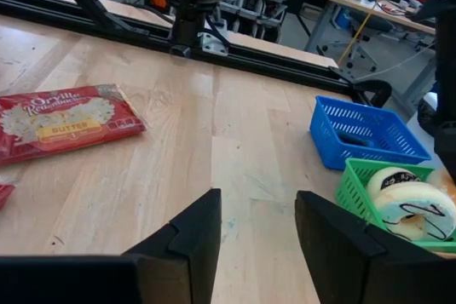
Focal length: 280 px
If the image gets a direction arrow showing which way the donut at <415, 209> must move to reach the gripper, does it point right or left? left
Seen through the back of a slide of this image, which side holds the donut, right or left? left
Suppose the red popcorn packet at <33, 125> were carried across to the other side of the gripper. Would the gripper then be to the right of it, as the camera sees it? no
After turning the picture upside down, would the donut end up nearer the top edge than the red popcorn packet at <33, 125>? yes
If you cropped rows off the top of the photo one at a time, which of the donut or the red popcorn packet at <33, 125> would disappear first? the red popcorn packet
